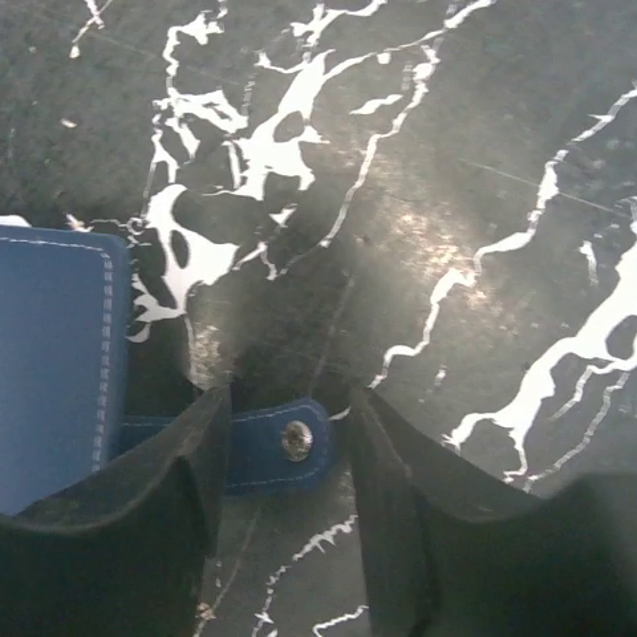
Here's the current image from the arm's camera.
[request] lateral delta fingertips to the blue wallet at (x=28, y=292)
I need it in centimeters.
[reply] left 6 cm
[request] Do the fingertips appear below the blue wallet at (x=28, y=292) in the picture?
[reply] yes
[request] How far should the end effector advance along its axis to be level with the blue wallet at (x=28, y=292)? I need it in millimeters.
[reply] 18 mm
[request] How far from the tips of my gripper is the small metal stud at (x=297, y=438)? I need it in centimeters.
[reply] 2 cm
